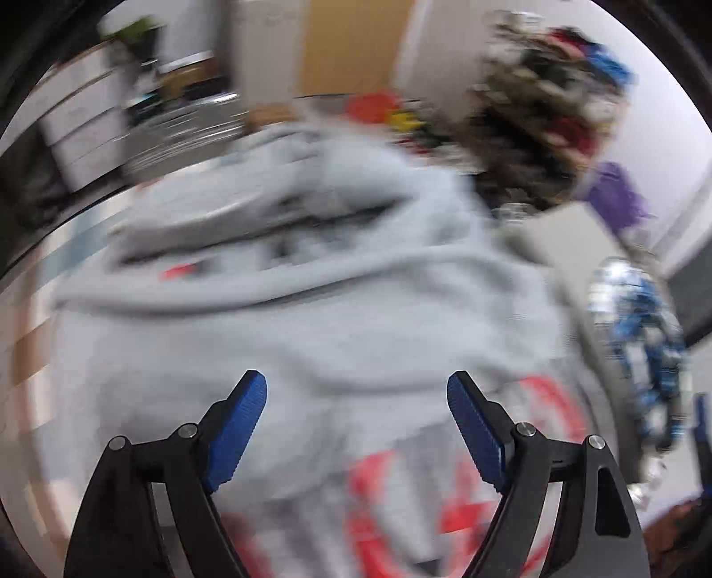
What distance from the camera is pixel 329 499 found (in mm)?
130

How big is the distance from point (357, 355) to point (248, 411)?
10.2 cm

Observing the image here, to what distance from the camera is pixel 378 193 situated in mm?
370

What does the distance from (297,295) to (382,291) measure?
0.064 meters

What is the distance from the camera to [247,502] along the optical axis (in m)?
0.119

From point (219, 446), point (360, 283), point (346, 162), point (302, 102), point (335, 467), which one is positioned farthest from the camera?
point (302, 102)

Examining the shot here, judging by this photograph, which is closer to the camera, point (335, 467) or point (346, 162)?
point (335, 467)

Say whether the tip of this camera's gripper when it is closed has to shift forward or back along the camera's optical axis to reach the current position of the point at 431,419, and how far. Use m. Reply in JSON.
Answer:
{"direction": "forward", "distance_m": 0.037}

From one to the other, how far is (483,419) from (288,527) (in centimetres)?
12.8

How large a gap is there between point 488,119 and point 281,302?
1490 mm

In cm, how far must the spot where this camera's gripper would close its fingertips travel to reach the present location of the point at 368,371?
4.6

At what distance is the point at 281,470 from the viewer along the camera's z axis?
132 millimetres

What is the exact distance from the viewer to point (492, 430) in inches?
2.60

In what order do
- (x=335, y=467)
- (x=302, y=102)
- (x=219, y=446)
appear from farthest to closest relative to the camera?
(x=302, y=102) → (x=335, y=467) → (x=219, y=446)

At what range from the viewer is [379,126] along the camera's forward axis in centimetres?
139.0

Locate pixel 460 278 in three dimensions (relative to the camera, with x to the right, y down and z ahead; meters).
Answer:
(0.093, -0.025, 0.230)

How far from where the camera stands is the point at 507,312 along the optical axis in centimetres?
22.4

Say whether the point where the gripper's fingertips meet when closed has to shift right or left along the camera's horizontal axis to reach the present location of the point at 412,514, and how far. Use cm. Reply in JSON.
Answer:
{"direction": "right", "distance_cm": 3.6}

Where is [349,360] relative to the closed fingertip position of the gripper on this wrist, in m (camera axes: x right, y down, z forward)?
(-0.003, 0.000, 0.045)

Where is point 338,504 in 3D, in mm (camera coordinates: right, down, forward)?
(-9, 115, 129)

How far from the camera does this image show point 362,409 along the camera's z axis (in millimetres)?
161

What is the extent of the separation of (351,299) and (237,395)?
127 mm

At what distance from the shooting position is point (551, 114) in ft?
2.438

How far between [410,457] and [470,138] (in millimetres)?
1590

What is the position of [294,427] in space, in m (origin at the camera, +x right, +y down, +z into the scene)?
(-0.035, 0.071, 0.147)

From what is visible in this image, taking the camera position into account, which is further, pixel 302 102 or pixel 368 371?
pixel 302 102

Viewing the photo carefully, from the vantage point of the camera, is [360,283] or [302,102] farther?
[302,102]
